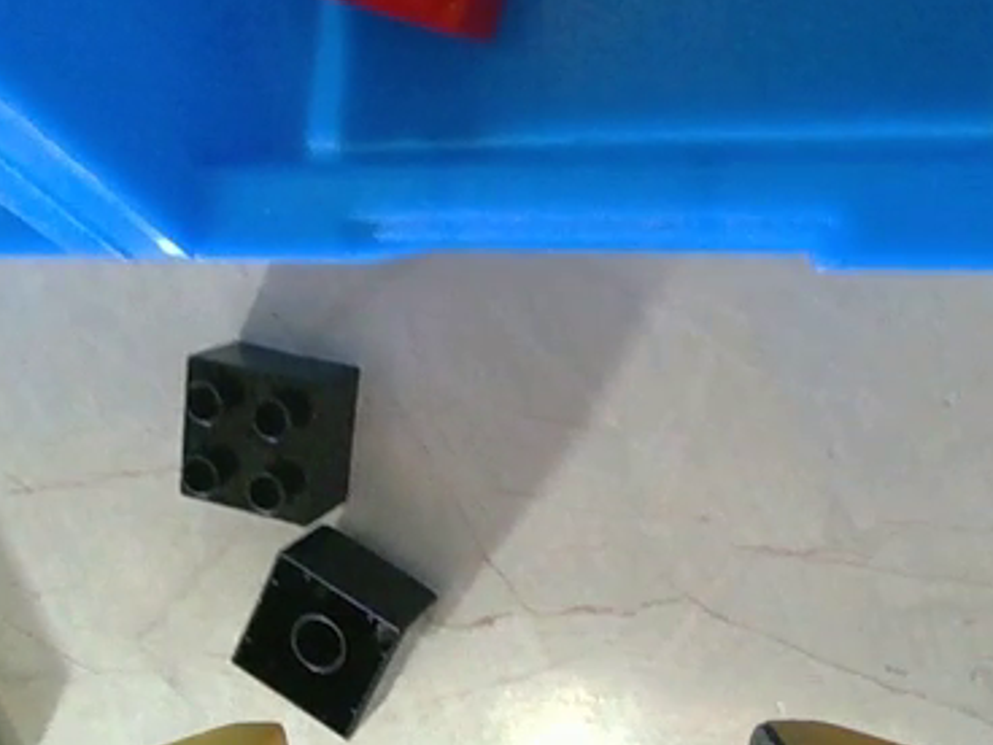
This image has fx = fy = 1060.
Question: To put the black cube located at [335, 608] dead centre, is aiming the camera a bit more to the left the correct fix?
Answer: Yes.

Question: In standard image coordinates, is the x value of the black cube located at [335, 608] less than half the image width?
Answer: Yes.

